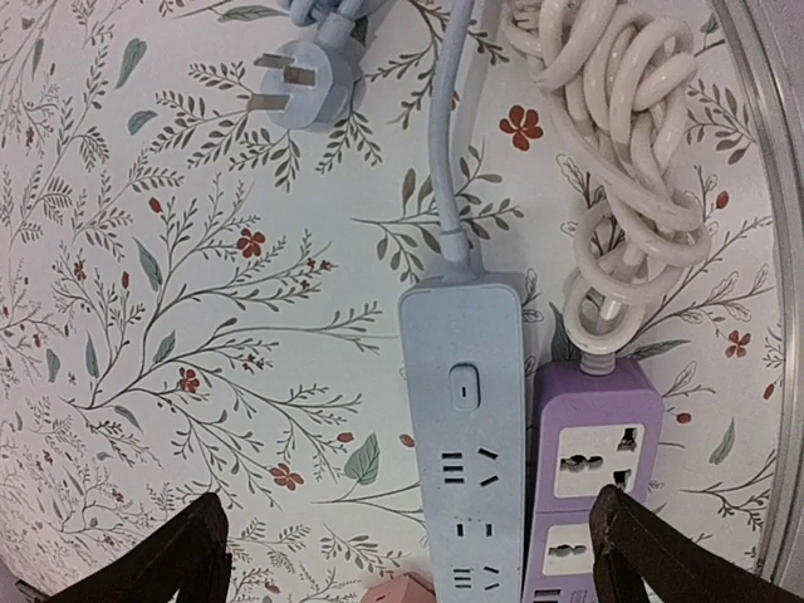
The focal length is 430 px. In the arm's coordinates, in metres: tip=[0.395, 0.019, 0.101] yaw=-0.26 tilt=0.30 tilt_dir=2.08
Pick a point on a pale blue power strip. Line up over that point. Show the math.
Pale blue power strip: pixel (465, 427)
Going straight down, the gripper lands at: (443, 402)
Gap right in the image ≈ 0.009 m
Gap up in the image ≈ -0.011 m
Image right, in the arm's axes = (cos(yaw), sin(yaw)) = (cos(-0.26), sin(-0.26)) = (0.966, -0.257)
Image up, in the arm's axes = (-sin(yaw), cos(yaw)) = (0.257, 0.966)
Move = gap right × image right + gap up × image up = 0.009 × (0.966, -0.257) + (-0.011) × (0.257, 0.966) = (0.006, -0.013) m
Goal = tip + move = (0.395, 0.019) + (0.006, -0.013) = (0.401, 0.006) m
Distance to move = √(0.006² + (-0.013)²) = 0.014 m
Lined up before the move (within 0.02 m)? 0.014 < 0.02, so yes
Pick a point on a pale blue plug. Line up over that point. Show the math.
Pale blue plug: pixel (297, 86)
Going straight down, the gripper lands at: (443, 402)
Gap right in the image ≈ -0.053 m
Gap up in the image ≈ 0.119 m
Image right, in the arm's axes = (cos(yaw), sin(yaw)) = (cos(-0.26), sin(-0.26)) = (0.966, -0.257)
Image up, in the arm's axes = (-sin(yaw), cos(yaw)) = (0.257, 0.966)
Move = gap right × image right + gap up × image up = -0.053 × (0.966, -0.257) + 0.119 × (0.257, 0.966) = (-0.021, 0.129) m
Goal = tip + move = (0.395, 0.019) + (-0.021, 0.129) = (0.374, 0.148) m
Distance to move = √((-0.021)² + 0.129²) = 0.131 m
Lined up before the move (within 0.02 m)? 0.131 ≥ 0.02, so no
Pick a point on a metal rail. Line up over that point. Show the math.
Metal rail: pixel (769, 189)
Going straight down, the gripper lands at: (443, 402)
Gap right in the image ≈ 0.142 m
Gap up in the image ≈ 0.084 m
Image right, in the arm's axes = (cos(yaw), sin(yaw)) = (cos(-0.26), sin(-0.26)) = (0.966, -0.257)
Image up, in the arm's axes = (-sin(yaw), cos(yaw)) = (0.257, 0.966)
Move = gap right × image right + gap up × image up = 0.142 × (0.966, -0.257) + 0.084 × (0.257, 0.966) = (0.159, 0.045) m
Goal = tip + move = (0.395, 0.019) + (0.159, 0.045) = (0.554, 0.064) m
Distance to move = √(0.159² + 0.045²) = 0.165 m
Lined up before the move (within 0.02 m)? 0.165 ≥ 0.02, so no
